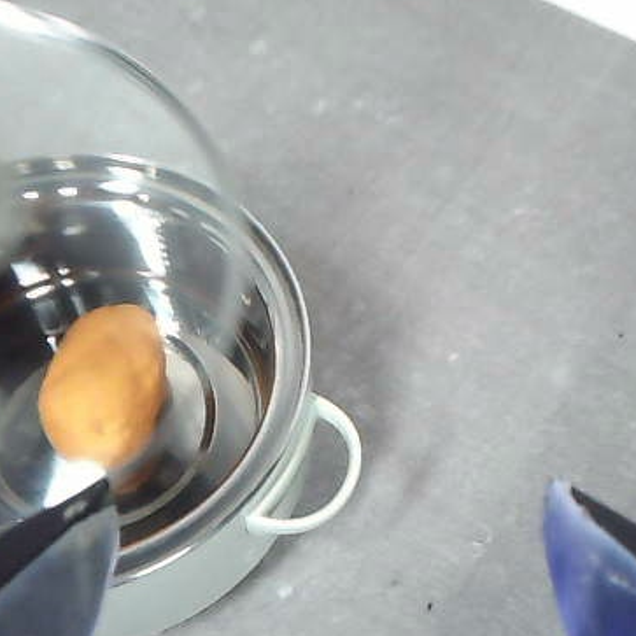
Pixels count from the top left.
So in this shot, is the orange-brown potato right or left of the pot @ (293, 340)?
Left.
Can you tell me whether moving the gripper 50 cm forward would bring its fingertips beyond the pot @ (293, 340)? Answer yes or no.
Yes.
